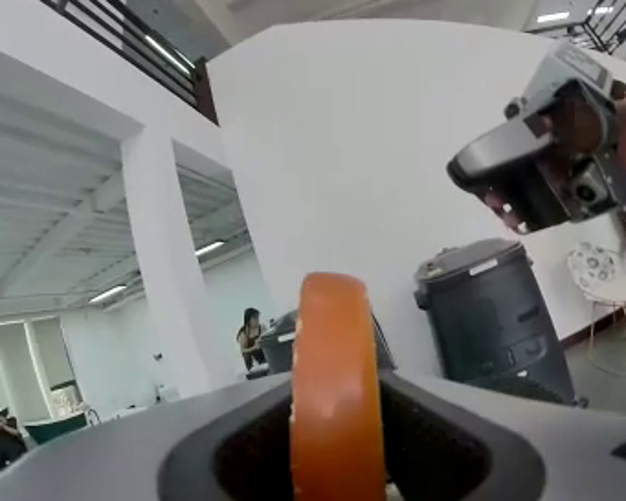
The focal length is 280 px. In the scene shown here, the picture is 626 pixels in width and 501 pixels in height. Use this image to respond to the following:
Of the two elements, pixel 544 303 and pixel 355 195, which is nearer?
pixel 544 303

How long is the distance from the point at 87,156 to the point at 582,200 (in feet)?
8.491

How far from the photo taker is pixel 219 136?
229.3 centimetres

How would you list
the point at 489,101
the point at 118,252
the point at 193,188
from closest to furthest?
1. the point at 489,101
2. the point at 193,188
3. the point at 118,252

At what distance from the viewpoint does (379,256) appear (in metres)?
1.959

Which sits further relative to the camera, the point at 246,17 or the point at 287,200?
the point at 246,17

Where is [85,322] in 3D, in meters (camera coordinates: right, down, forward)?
(-5.136, 1.636, 5.266)

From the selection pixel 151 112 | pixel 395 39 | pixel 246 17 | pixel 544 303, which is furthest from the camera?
pixel 246 17

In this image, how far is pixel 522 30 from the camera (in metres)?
4.910

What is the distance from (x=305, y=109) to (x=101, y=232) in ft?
9.242

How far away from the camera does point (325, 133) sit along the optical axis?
2.077 m

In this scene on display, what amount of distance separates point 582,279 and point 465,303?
102.9cm

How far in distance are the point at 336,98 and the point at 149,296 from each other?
194.5 cm

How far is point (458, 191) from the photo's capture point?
1810 mm

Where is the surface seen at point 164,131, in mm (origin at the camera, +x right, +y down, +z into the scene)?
(-948, -742, 1563)

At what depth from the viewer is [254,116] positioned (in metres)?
2.251

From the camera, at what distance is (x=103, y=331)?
5.645 m

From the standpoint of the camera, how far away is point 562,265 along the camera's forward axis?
158.5 cm

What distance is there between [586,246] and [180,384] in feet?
8.561

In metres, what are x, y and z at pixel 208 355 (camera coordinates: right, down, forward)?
(-0.528, 0.525, 1.315)

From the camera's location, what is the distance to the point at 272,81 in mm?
2214

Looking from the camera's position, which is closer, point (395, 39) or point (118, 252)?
point (395, 39)

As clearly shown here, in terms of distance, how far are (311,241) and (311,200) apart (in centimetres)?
31.2
